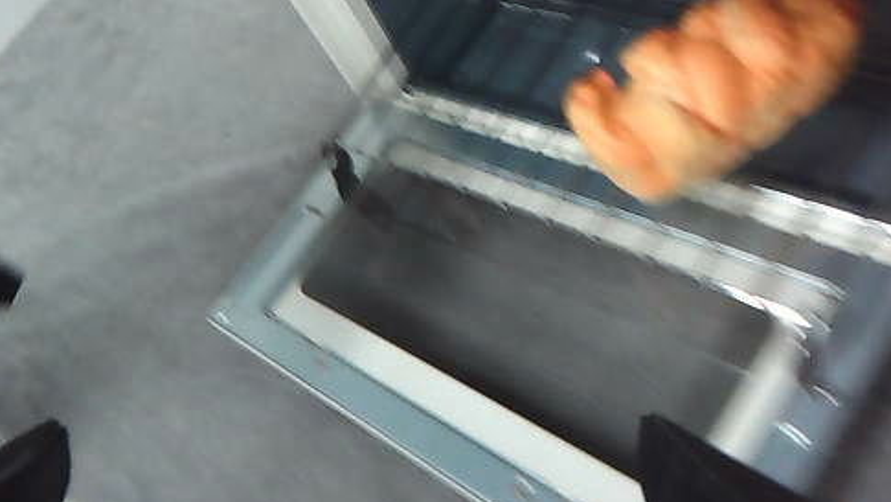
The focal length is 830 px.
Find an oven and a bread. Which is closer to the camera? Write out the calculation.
Oven: at (458, 284), depth ≈ 45.1 cm
Bread: at (755, 54), depth ≈ 29.6 cm
Depths: 29.6 < 45.1
Closer to the camera: bread
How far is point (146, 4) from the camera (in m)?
0.741
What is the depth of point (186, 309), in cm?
53.1
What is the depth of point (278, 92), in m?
0.599
